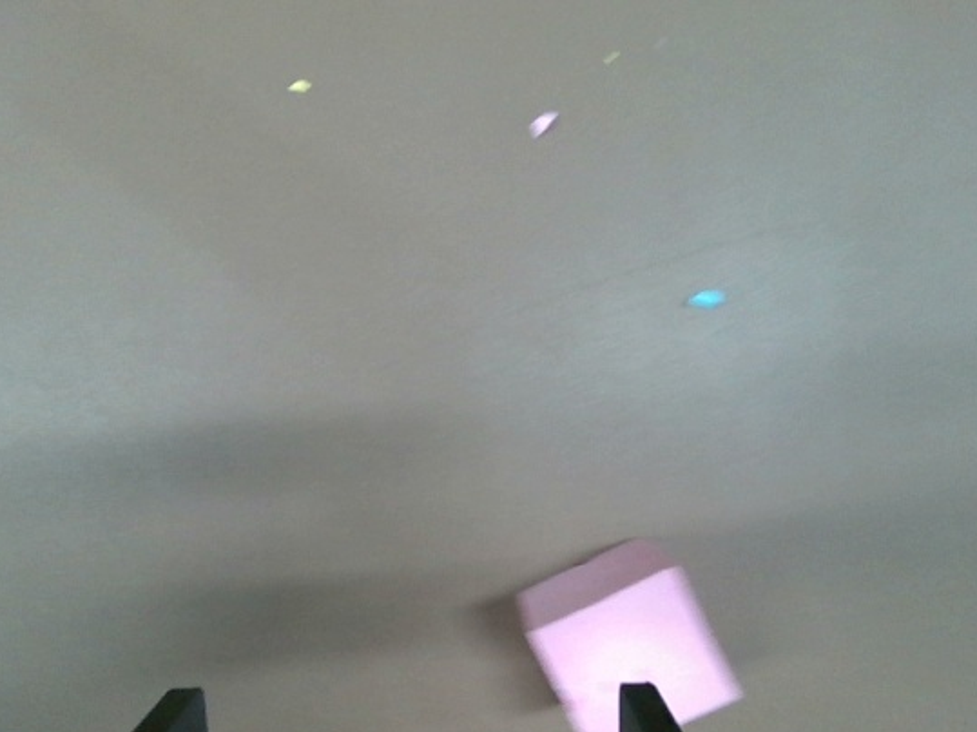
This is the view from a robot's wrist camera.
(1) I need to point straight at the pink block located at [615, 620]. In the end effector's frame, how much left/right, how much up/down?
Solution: 0.072 metres to the right; 0.024 metres down
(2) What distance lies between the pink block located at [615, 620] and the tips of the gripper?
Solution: 0.130 metres
